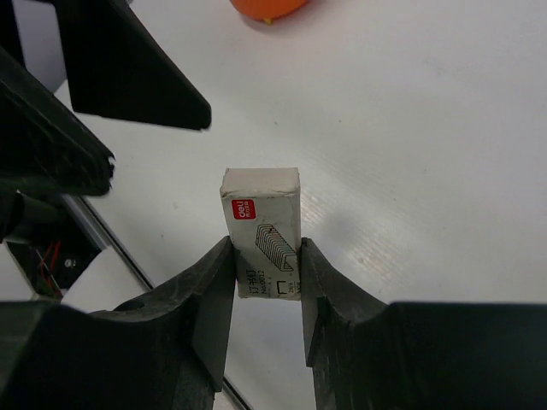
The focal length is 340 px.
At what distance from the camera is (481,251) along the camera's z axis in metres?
0.28

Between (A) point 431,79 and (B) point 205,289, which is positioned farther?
(A) point 431,79

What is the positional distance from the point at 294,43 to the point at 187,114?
0.33 meters

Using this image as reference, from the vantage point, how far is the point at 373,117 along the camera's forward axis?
0.36 m

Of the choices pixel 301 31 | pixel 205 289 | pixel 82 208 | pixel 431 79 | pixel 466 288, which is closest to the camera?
pixel 205 289

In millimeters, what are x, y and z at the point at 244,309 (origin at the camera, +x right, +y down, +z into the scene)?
(-8, 24, 74)

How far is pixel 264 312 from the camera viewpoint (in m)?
0.07

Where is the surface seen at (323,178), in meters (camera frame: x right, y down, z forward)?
(0.045, -0.025, 0.359)

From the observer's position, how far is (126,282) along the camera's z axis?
1.307 ft

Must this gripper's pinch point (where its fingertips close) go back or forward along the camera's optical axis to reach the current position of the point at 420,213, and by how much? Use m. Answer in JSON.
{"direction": "forward", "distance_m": 0.163}

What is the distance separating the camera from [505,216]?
28.6 cm

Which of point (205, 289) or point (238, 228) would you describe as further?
point (238, 228)

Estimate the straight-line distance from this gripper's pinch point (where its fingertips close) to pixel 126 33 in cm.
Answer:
11.5

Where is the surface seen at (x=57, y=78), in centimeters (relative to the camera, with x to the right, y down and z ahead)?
(-42.1, -23.5, 62.5)

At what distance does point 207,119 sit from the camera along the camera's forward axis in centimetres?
16.2

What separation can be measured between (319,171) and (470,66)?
18.9 centimetres

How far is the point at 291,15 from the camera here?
1.496 ft

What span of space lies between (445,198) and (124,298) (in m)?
0.36

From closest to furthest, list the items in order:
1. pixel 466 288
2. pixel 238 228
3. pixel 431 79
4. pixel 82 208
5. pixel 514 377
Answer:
pixel 514 377, pixel 238 228, pixel 466 288, pixel 431 79, pixel 82 208

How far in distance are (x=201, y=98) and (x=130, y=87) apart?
0.04m

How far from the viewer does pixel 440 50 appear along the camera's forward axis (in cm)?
36.0

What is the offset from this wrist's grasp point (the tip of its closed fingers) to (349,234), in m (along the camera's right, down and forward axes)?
(0.073, 0.012, 0.180)

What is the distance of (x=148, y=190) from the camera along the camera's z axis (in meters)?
0.44

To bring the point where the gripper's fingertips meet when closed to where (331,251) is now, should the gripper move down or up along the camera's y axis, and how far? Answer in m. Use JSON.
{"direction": "down", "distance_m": 0.029}

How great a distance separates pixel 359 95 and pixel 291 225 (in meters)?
0.29

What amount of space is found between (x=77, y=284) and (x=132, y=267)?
0.08 meters
